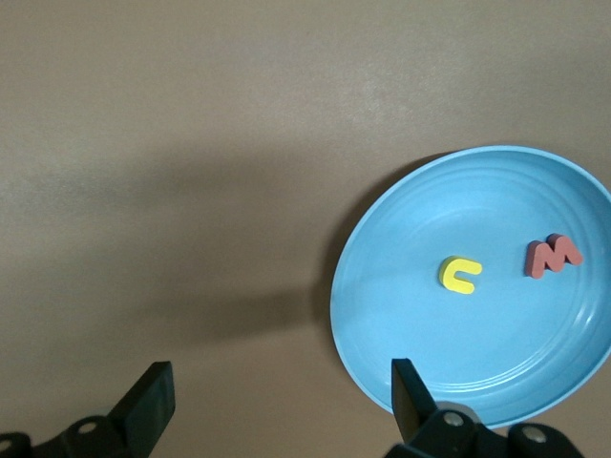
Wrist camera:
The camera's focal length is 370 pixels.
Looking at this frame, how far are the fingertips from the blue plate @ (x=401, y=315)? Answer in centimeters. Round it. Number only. 12
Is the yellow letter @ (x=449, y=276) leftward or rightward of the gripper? right
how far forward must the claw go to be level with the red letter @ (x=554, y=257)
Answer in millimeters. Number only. 82
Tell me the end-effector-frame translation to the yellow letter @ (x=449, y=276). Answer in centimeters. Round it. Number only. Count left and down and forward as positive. [-10, -2, 8]
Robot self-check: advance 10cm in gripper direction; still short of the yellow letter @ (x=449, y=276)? Nope
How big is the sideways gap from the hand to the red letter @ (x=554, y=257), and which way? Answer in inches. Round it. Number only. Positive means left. -7
